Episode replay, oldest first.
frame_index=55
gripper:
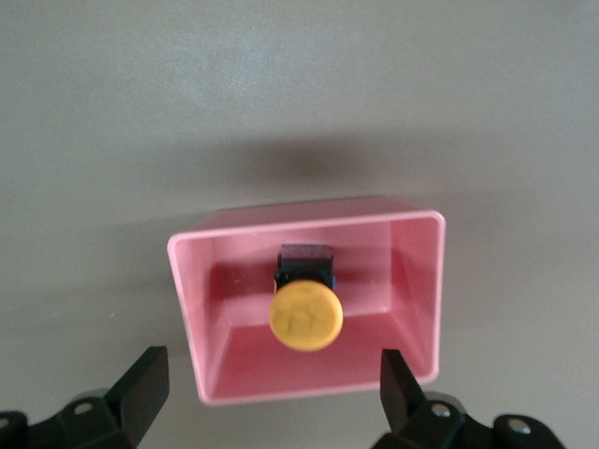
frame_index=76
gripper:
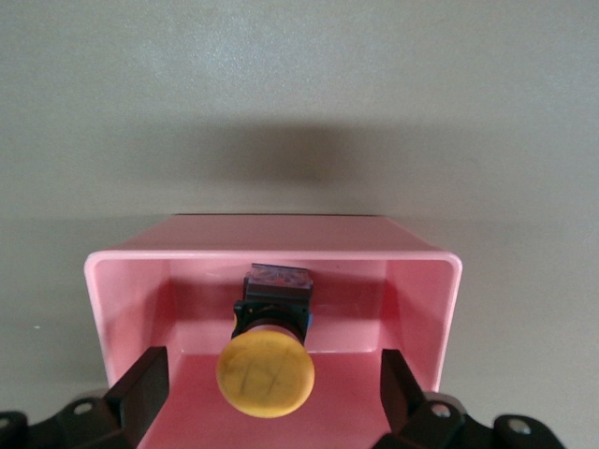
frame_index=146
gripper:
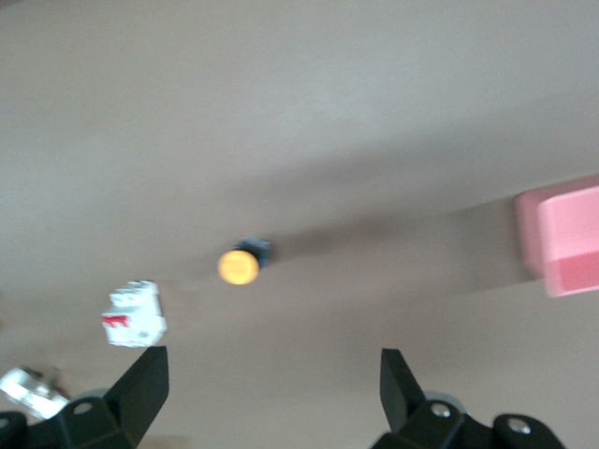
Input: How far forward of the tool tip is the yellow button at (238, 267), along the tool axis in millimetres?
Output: 238 millimetres
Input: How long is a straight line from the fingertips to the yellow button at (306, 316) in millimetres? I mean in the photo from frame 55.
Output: 30 millimetres
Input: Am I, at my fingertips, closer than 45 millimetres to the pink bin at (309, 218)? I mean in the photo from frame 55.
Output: No
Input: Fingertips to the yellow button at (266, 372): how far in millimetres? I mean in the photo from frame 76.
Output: 24 millimetres
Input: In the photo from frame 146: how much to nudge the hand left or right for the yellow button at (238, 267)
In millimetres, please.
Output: Left: 57 millimetres
